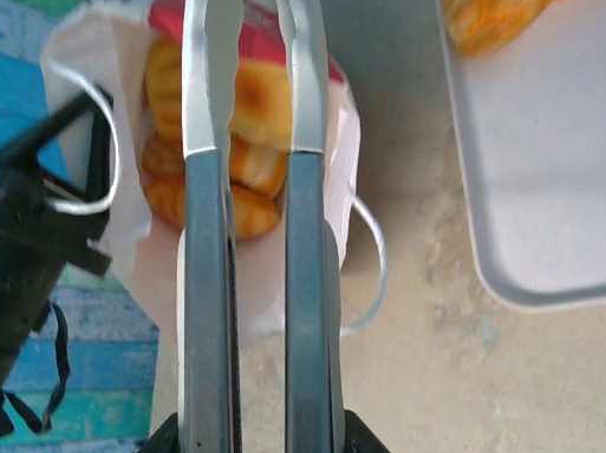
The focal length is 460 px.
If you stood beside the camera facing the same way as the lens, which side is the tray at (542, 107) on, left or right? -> Right
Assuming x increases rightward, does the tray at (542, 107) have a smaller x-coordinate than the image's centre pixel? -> No
